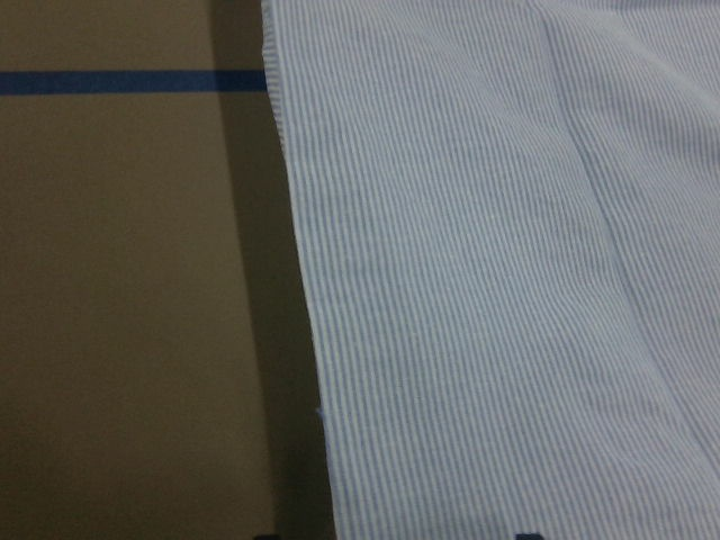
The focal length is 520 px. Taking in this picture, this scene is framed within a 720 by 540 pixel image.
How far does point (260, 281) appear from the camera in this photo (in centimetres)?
17.8

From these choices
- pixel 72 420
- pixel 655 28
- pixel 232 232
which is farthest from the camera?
pixel 655 28

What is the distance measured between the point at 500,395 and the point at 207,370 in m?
0.092

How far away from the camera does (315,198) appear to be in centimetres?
17.3

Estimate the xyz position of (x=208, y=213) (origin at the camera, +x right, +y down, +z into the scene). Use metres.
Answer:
(-0.053, -0.021, 0.182)

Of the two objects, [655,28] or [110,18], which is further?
[655,28]

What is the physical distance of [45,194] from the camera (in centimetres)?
17.2

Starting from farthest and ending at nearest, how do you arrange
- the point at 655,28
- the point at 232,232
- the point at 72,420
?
the point at 655,28 → the point at 232,232 → the point at 72,420

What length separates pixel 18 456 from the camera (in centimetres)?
14.7

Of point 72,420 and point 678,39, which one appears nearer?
point 72,420

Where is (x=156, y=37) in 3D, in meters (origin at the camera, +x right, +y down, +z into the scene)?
(-0.078, -0.090, 0.199)

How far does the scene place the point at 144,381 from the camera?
0.160 meters

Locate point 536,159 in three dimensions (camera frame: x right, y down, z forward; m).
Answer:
(0.068, -0.044, 0.204)

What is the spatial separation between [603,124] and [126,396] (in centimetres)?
20.9

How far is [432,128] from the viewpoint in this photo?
19.5cm

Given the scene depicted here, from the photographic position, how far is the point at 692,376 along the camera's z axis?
19.1 centimetres

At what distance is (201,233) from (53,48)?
0.089m

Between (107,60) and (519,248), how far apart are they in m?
0.166

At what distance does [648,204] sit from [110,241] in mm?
202

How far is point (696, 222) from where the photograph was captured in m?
0.212

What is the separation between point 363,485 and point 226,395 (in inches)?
1.99

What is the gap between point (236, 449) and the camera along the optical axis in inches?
6.29
